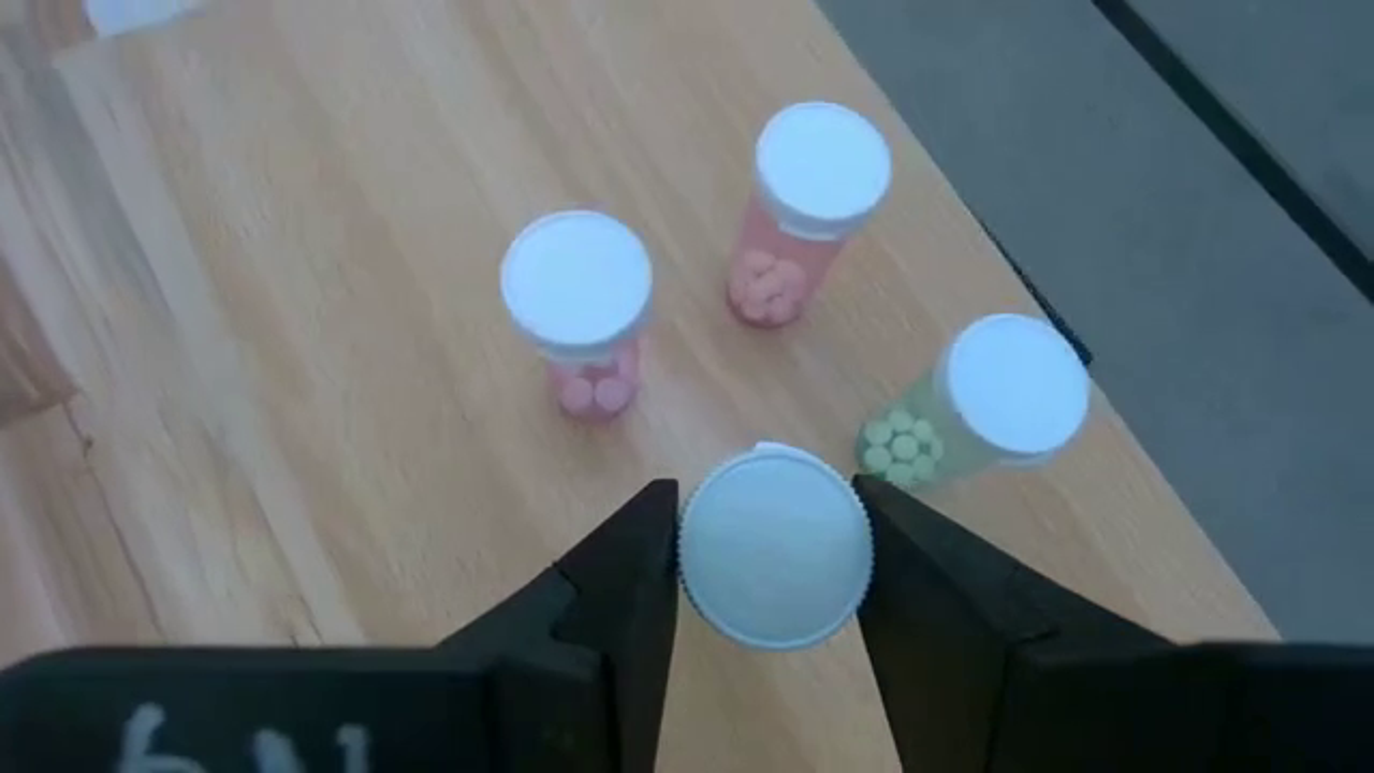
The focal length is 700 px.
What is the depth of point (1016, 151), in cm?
138.2
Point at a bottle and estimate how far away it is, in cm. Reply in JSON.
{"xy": [823, 157], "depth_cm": 13.4}
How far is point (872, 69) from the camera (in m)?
1.412
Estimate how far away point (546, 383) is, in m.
0.179
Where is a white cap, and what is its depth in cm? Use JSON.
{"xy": [776, 535], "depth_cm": 8.6}
